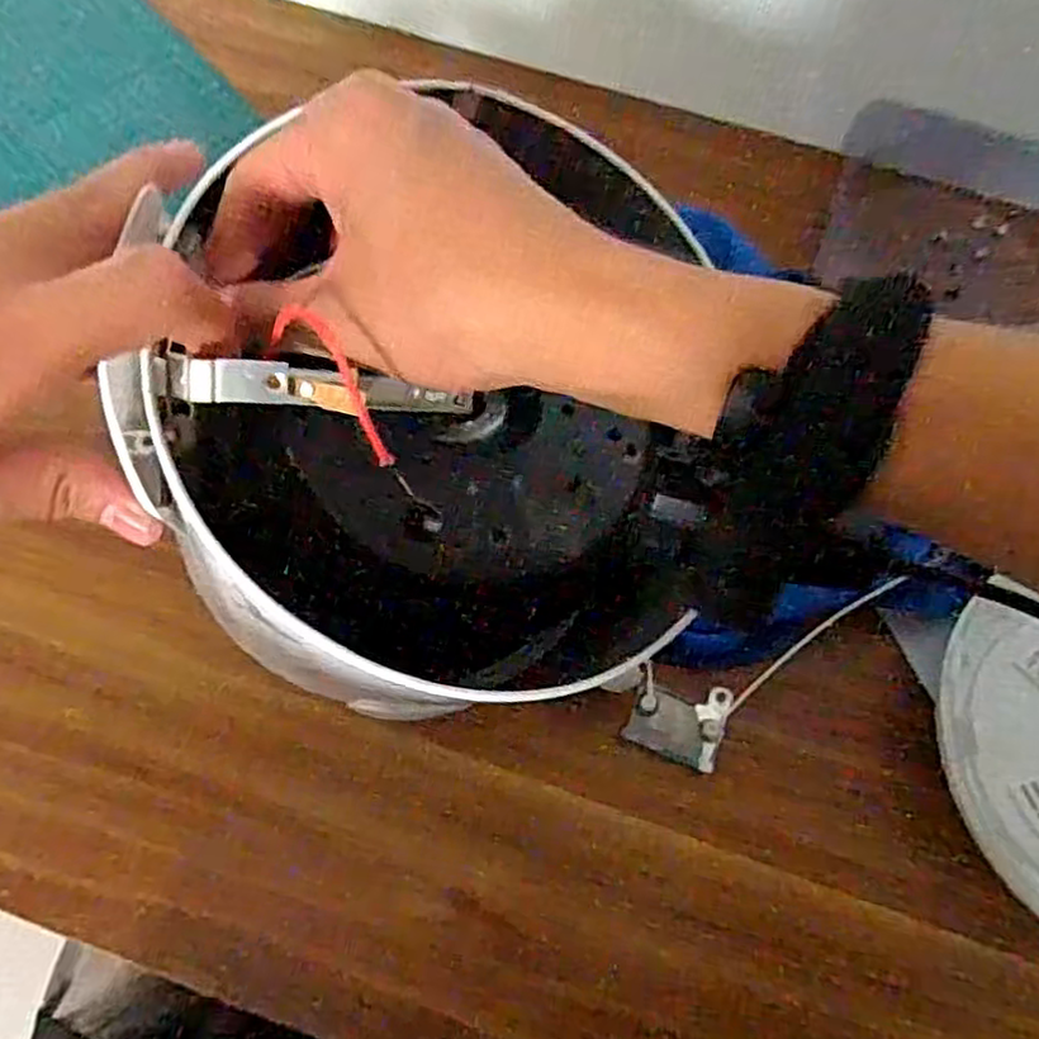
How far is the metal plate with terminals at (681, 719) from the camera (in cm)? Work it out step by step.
Edge pixels: (633, 705), (724, 736)
Real span ≈ 4.8 cm
Span in pixels = √((724 − 633)² + (736 − 705)²) = 96 px
Focal length ≈ 800 px
Depth = focal length × real span / span in pixels = 800 × 4.8 / 96 = 40.0 cm
